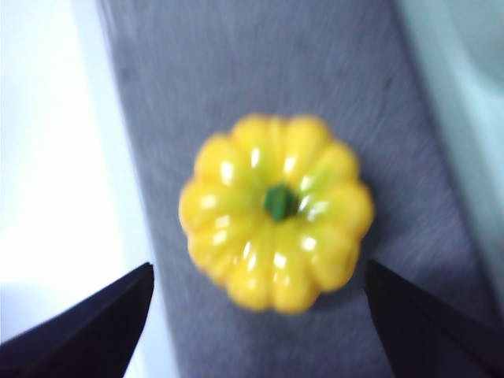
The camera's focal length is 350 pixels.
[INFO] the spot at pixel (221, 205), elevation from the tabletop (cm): 5.1
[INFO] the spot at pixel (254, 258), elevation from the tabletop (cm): 4.9
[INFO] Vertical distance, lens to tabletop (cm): 18.3
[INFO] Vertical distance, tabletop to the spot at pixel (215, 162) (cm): 4.9
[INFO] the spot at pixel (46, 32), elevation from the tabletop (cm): 0.0
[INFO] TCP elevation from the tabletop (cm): 5.7
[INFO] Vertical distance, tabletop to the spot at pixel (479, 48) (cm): 6.7
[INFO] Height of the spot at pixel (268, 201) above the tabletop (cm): 5.2
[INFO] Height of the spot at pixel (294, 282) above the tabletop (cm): 4.6
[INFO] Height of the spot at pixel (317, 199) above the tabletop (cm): 4.8
